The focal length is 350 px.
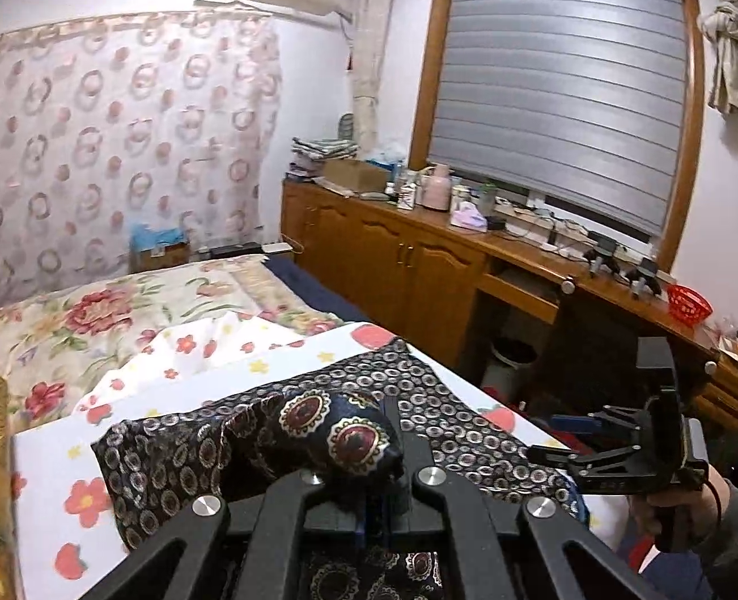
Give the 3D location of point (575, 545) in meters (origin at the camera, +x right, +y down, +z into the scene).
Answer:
(0.043, 0.051, 0.050)

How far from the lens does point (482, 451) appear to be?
1.069 feet

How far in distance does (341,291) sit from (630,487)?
1.853m

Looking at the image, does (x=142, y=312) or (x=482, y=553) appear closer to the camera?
(x=482, y=553)

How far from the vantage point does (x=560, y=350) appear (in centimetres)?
84.8

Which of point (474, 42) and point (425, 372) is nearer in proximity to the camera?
point (425, 372)

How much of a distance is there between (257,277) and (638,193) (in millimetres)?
1658

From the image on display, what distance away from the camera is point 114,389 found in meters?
0.574

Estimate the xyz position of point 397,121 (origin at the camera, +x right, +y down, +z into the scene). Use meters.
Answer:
(0.164, -1.075, 1.910)

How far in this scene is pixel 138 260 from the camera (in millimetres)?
1540

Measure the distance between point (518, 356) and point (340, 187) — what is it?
1.259 metres

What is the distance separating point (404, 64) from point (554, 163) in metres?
1.064

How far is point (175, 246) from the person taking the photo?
1633mm

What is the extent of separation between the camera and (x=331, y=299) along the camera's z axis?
1.234 m

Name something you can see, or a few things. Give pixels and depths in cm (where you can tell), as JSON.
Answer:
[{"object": "floral quilt", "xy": [101, 316], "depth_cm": 89.8}, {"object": "red basket", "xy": [687, 304]}, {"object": "garment", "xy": [327, 429], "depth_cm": 8.3}]

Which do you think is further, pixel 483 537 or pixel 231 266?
pixel 231 266

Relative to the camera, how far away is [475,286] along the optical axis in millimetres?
1354

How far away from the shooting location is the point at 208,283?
1.220 m
